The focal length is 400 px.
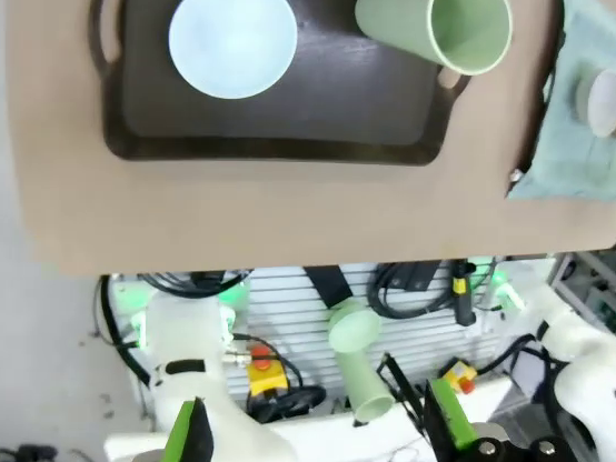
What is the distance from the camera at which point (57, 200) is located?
1.268ft

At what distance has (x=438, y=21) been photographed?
344mm

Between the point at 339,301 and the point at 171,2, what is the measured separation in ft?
1.94

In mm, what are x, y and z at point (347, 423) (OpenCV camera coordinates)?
(98, 453, 875)

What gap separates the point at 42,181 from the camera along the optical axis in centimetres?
36.8

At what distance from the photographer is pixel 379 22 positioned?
0.35 m

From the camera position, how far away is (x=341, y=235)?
22.83 inches

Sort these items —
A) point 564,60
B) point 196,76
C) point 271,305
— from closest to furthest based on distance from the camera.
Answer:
point 196,76 < point 564,60 < point 271,305

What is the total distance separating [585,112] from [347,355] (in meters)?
0.64

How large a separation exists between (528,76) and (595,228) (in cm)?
41.7

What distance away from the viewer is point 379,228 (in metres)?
0.60

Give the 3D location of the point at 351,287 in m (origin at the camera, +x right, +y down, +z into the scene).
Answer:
(0.087, 0.109, 0.781)

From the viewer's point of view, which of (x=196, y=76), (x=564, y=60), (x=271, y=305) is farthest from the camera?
(x=271, y=305)

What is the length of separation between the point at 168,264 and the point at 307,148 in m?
0.23

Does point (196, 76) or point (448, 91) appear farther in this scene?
point (448, 91)

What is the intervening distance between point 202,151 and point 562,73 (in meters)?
0.52

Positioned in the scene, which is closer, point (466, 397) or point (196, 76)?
point (196, 76)

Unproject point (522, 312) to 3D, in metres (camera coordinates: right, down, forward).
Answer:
(0.504, 0.184, 0.843)

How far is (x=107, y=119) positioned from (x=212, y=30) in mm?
143

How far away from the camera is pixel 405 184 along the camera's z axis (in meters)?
0.57

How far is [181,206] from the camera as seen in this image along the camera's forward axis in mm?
457

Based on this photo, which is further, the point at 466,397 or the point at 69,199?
the point at 466,397

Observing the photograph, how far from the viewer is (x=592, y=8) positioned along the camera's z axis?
465 mm
